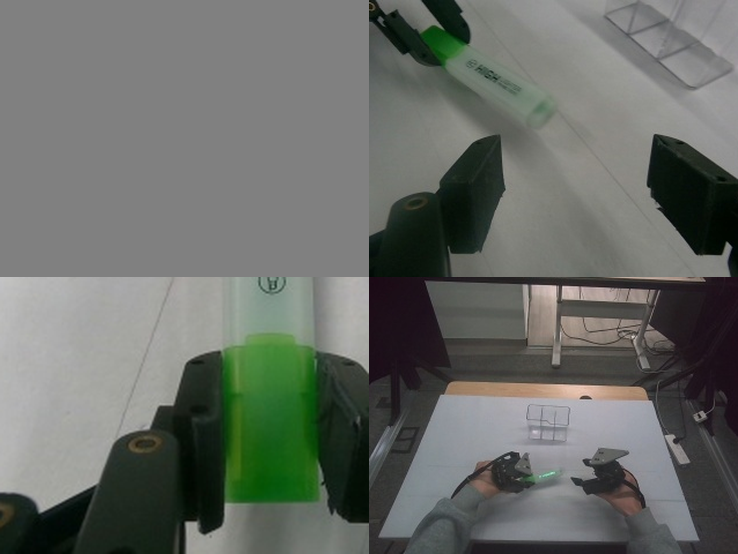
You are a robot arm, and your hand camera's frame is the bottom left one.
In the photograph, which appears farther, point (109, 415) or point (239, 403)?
point (109, 415)

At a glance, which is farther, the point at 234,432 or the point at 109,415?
the point at 109,415

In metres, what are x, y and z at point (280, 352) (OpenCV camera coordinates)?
(0.023, -0.015, 0.090)

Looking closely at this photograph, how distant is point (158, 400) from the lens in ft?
0.480

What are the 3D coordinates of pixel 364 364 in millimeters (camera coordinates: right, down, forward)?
(62, -18, 129)

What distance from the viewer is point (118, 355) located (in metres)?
0.154

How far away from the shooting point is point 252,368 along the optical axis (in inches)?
3.57

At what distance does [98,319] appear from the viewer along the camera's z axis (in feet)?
0.521

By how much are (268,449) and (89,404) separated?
0.277 ft

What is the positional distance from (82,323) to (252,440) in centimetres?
9.8

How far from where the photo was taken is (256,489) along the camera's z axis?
90 mm

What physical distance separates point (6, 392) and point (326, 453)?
0.127 metres

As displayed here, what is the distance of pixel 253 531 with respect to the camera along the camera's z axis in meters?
0.130

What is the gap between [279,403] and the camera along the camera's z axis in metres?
0.089

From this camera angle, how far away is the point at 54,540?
73 mm

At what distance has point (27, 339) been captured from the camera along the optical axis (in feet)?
0.542

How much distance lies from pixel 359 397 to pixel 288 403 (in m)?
0.016

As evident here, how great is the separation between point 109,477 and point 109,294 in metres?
0.108

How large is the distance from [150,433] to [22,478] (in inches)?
3.61

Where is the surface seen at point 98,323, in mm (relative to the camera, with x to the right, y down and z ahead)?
(-32, -36, 159)

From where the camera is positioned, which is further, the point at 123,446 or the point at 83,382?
the point at 83,382
